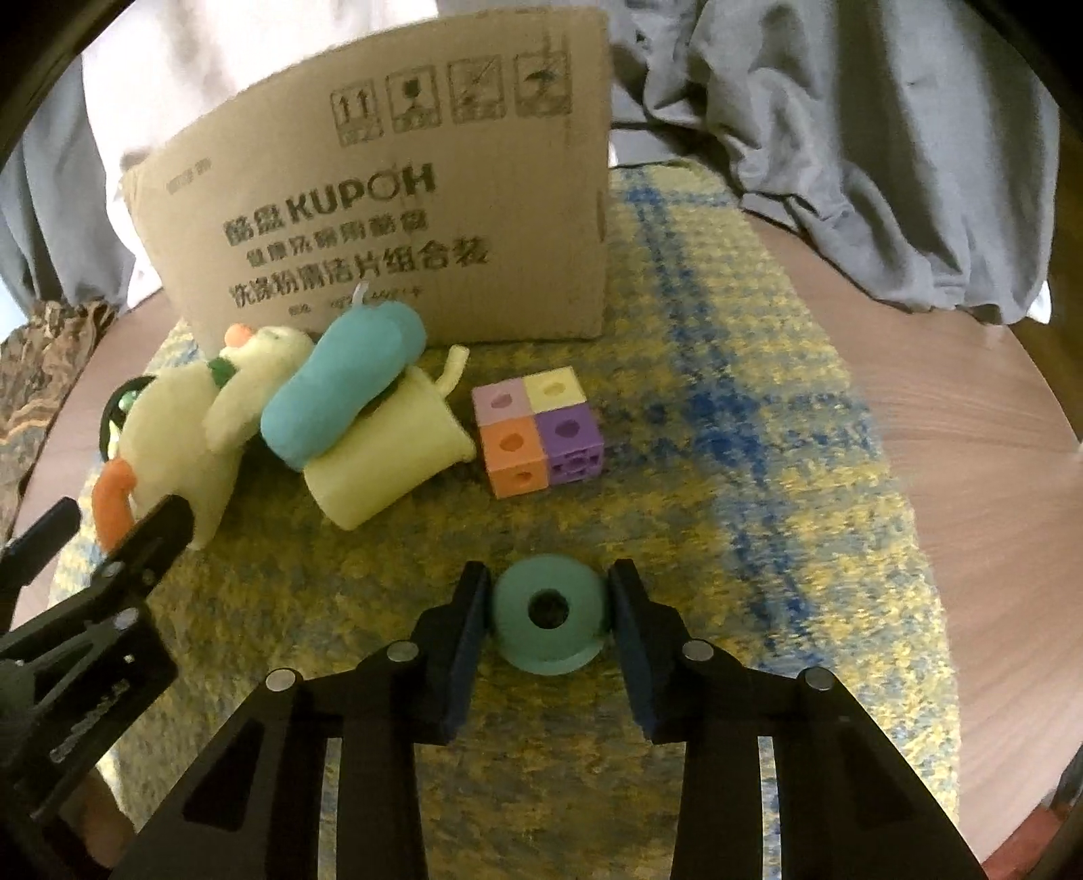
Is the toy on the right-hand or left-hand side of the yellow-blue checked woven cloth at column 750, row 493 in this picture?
Left.
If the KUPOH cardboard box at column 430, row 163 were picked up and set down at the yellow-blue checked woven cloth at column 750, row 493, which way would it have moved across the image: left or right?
Right.
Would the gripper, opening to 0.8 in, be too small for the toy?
Yes.
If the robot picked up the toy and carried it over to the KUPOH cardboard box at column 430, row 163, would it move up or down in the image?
Up.
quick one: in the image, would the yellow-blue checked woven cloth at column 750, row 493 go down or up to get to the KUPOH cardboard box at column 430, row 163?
Up.
